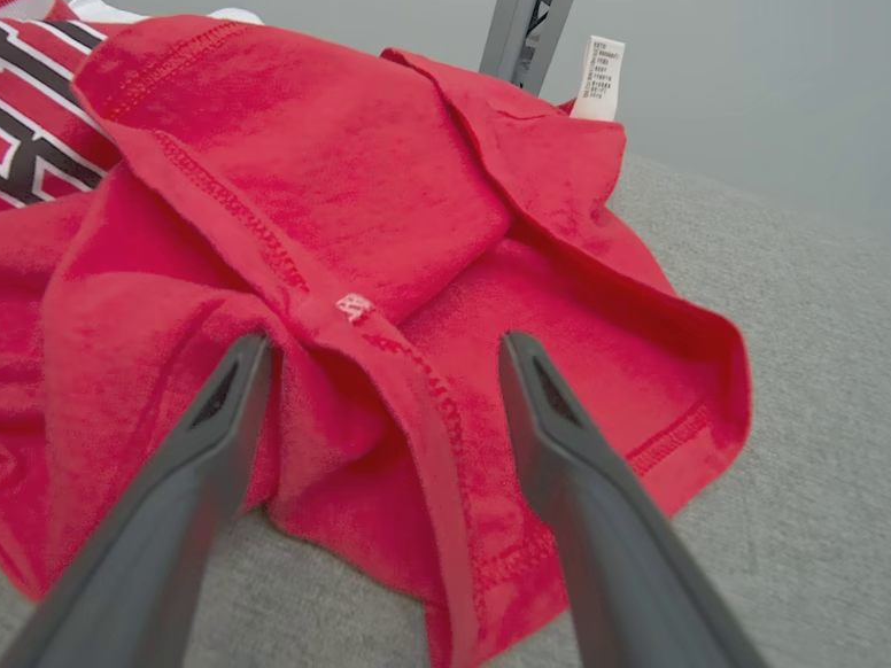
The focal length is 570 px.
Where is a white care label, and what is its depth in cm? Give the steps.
Pixel: (597, 98)
Opposite edges: (592, 119), (611, 40)
Size in the image = √((611 − 592)² + (119 − 40)²) = 81 px
Real size ≈ 3.3 cm
Distance from the camera = focal length × real size ÷ size in the image = 570 × 3.3 ÷ 81 = 23.2 cm
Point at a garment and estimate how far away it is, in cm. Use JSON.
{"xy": [0, 241], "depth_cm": 13.1}
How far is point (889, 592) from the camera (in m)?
0.132
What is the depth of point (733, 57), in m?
0.489
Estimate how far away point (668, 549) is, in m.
0.063
